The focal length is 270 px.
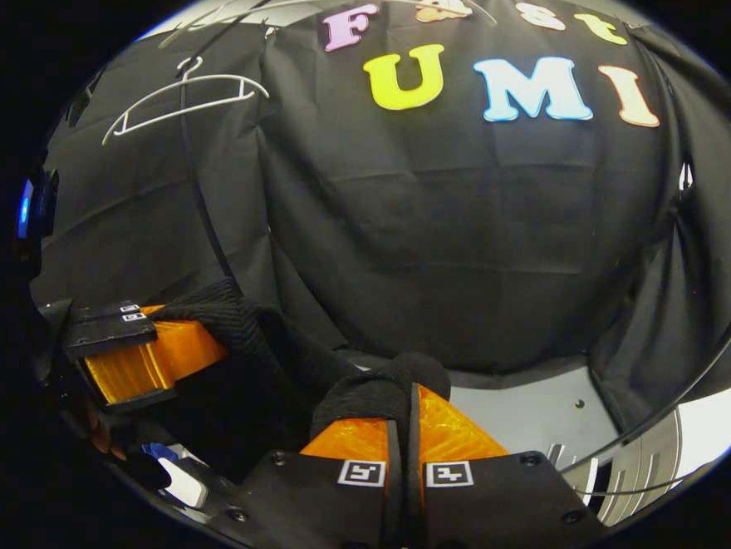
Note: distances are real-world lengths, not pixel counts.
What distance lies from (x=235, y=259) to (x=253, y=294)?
6.49 inches

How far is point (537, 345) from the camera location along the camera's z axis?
2.712 ft

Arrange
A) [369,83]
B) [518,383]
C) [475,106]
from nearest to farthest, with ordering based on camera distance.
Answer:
[475,106] < [369,83] < [518,383]

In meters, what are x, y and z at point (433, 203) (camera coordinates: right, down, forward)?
(0.205, -0.252, 0.781)

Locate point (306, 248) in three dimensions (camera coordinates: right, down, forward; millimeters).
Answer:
(-230, -113, 1003)

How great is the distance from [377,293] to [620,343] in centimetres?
103.5

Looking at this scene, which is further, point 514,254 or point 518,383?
point 518,383

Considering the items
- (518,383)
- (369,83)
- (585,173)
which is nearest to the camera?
(585,173)

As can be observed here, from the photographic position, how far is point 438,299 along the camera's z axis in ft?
2.908

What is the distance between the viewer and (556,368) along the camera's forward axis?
0.872 m

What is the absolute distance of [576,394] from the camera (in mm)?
732

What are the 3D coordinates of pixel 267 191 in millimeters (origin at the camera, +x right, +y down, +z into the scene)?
(-396, -364, 959)

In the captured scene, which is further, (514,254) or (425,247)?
(425,247)

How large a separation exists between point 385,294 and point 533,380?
30.27 inches

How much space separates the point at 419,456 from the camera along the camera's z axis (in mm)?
71

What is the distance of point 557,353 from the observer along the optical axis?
0.860 meters

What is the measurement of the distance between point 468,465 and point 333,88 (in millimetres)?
1112

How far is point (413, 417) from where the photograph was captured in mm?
99

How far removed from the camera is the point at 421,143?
727 millimetres

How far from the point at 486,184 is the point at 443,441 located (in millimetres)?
784

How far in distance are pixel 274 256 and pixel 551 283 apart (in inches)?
39.23

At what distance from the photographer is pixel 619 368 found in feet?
2.048
